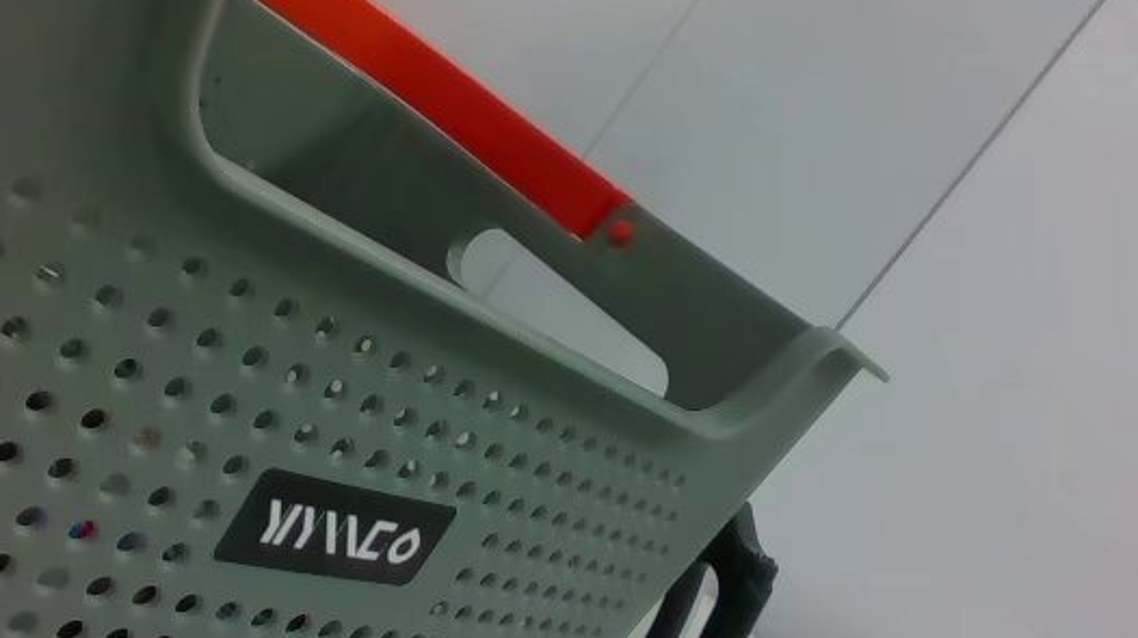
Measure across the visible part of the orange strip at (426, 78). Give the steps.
Real size ~ 2.1 cm
Opposite edges: (409, 102), (443, 57)
Apparent size = sqrt((443 - 409)**2 + (102 - 57)**2) = 56 px
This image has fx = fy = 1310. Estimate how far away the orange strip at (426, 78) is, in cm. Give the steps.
Depth = focal length * real size / apparent size = 1310 * 2.1 / 56 = 49.1 cm
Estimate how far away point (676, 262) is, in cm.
44.4
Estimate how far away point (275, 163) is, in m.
0.506
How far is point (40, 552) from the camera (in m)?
0.222
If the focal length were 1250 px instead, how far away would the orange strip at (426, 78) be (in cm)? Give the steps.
Depth = focal length * real size / apparent size = 1250 * 2.1 / 56 = 46.9 cm
